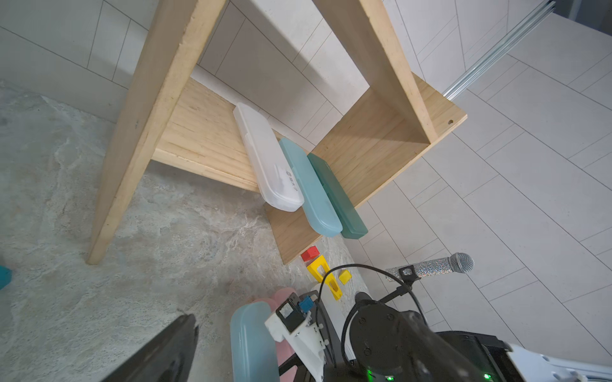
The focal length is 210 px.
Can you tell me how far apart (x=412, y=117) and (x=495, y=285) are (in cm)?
61.6

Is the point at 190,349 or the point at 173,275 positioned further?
the point at 173,275

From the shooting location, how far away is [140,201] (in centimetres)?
38.4

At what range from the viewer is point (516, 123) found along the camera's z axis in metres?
0.660

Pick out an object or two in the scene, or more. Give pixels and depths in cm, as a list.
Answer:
- printed label [287, 180]: 30.9 cm

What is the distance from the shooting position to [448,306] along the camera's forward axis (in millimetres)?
695

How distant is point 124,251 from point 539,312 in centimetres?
96.8

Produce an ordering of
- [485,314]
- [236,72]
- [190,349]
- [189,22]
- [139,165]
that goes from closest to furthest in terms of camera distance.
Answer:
[190,349], [189,22], [139,165], [236,72], [485,314]

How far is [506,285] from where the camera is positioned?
0.621 metres

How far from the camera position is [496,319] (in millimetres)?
624

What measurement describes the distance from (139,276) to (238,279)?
168mm

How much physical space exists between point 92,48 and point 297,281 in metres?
0.595

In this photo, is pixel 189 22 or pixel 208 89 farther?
pixel 208 89

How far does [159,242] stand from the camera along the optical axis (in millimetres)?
364

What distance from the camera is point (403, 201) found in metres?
0.826

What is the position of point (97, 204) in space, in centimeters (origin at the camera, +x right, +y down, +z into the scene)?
(-29.2, 0.4, 31.3)

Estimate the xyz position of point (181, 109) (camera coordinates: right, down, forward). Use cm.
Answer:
(-14.4, -10.7, 26.7)

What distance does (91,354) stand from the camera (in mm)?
241
